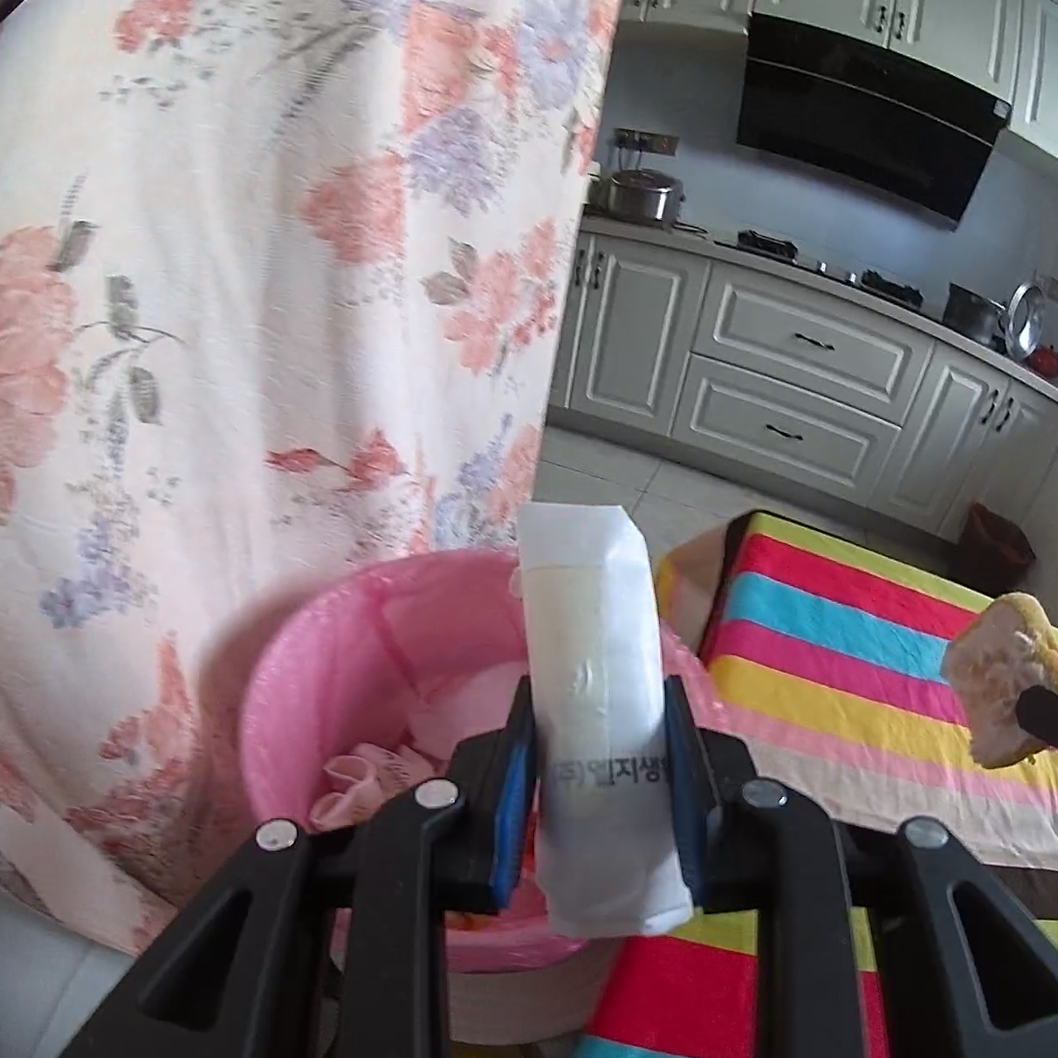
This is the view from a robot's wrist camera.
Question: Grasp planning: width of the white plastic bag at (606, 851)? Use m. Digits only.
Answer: 0.025

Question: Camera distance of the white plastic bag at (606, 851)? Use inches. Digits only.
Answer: 3.8

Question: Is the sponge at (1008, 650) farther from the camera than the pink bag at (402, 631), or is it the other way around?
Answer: pink bag

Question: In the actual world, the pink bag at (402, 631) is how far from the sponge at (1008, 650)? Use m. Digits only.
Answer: 0.344

